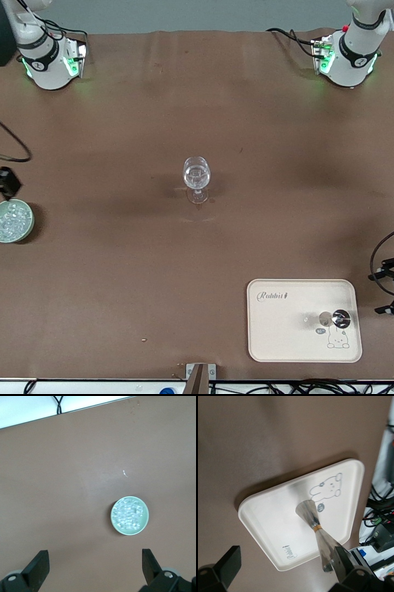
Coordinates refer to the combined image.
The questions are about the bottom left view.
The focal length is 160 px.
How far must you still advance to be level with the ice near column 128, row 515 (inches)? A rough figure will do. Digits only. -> 16
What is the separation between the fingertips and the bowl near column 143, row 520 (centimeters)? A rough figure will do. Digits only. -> 43
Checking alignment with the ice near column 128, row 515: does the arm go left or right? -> right
